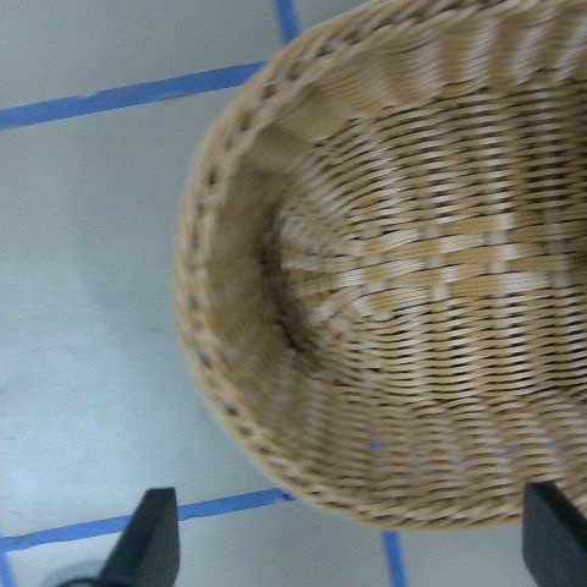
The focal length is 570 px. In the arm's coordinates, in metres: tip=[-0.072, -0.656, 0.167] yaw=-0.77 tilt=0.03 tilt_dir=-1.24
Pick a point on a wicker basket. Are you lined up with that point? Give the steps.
Wicker basket: pixel (420, 333)
Where the gripper would land: (319, 363)
Error right in the image ~ 0.055 m
Error up in the image ~ 0.017 m
Image right, in the arm's axes = (cos(yaw), sin(yaw)) = (cos(-0.77), sin(-0.77)) = (0.718, -0.696)
Image up, in the arm's axes = (-sin(yaw), cos(yaw)) = (0.696, 0.718)
Move = error right * image right + error up * image up = 0.055 * (0.718, -0.696) + 0.017 * (0.696, 0.718) = (0.051, -0.026) m
Target = tip + move = (-0.072, -0.656) + (0.051, -0.026) = (-0.021, -0.682) m
Length of the move = sqrt(0.051**2 + (-0.026)**2) = 0.057 m
Lined up (within 0.02 m)? 0.057 >= 0.02, so no
